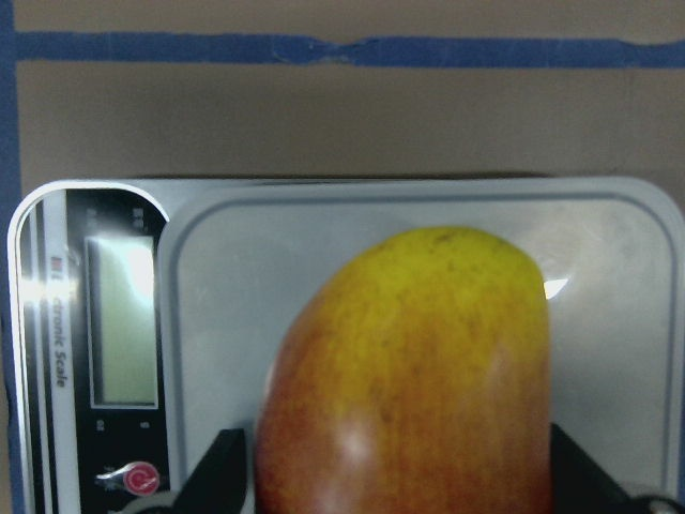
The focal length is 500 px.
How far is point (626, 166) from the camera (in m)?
0.175
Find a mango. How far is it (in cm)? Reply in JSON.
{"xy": [411, 375], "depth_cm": 11.2}
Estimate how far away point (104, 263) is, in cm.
15.5
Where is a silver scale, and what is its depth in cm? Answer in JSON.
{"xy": [610, 278], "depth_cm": 14.1}
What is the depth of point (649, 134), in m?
0.174
